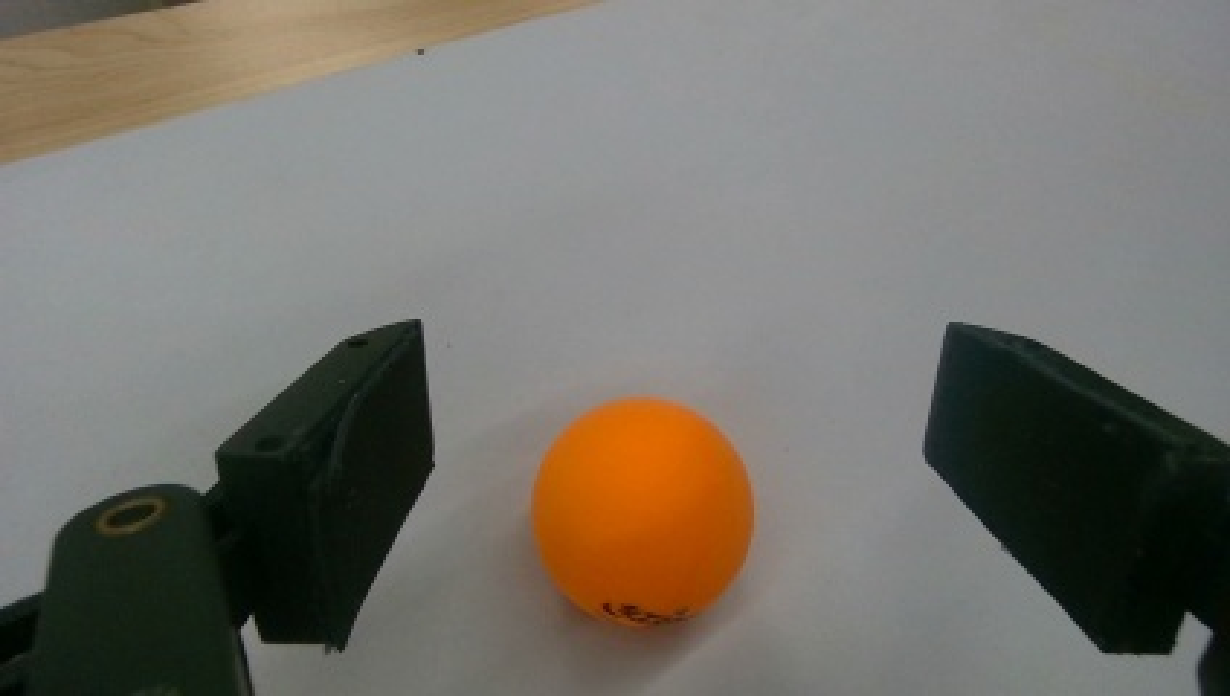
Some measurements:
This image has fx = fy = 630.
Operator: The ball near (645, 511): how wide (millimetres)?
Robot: around 38 mm
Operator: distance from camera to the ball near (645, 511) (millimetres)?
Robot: around 102 mm
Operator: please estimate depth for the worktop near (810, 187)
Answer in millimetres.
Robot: around 204 mm
